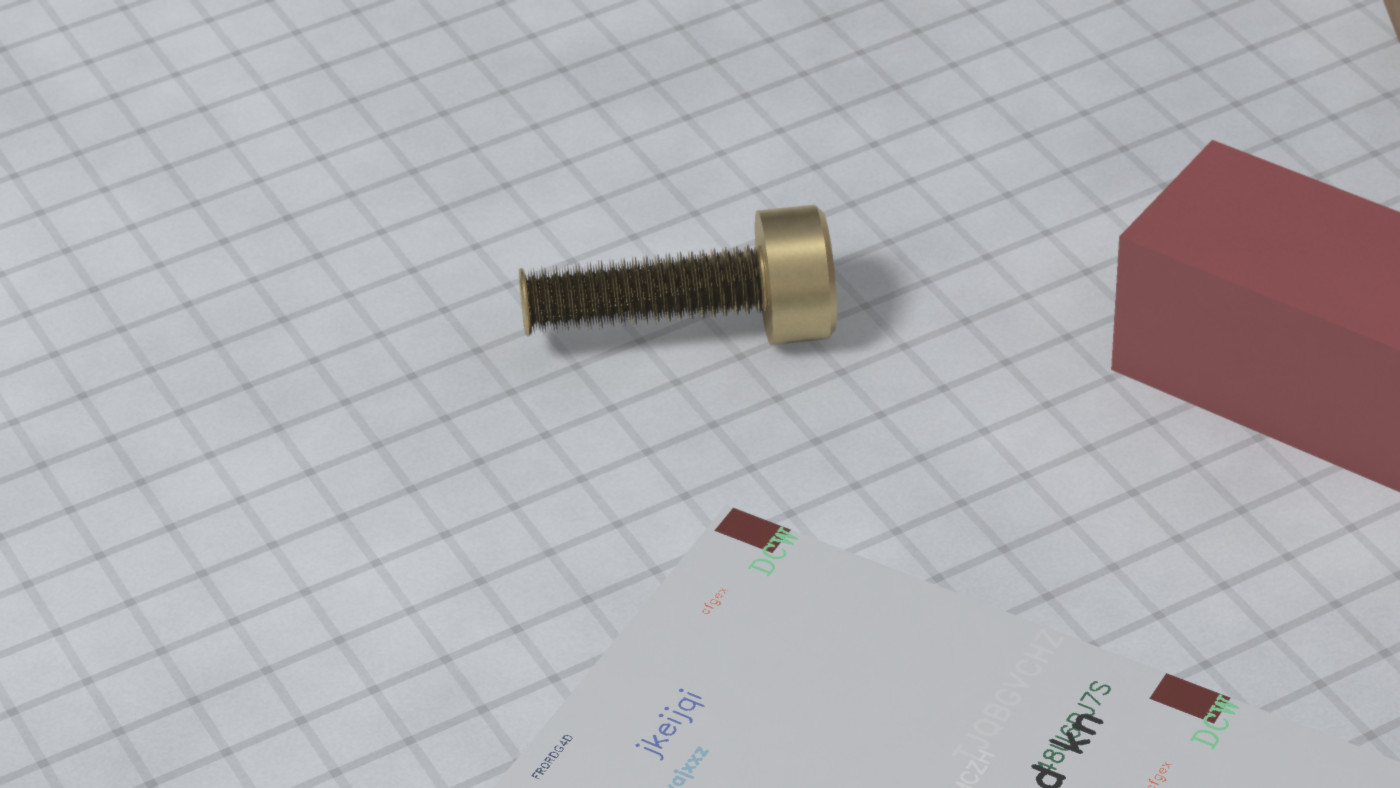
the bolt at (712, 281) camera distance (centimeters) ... 81
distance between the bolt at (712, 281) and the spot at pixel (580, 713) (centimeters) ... 14
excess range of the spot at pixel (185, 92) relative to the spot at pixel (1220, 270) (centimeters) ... 12
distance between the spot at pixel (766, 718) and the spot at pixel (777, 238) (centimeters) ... 14
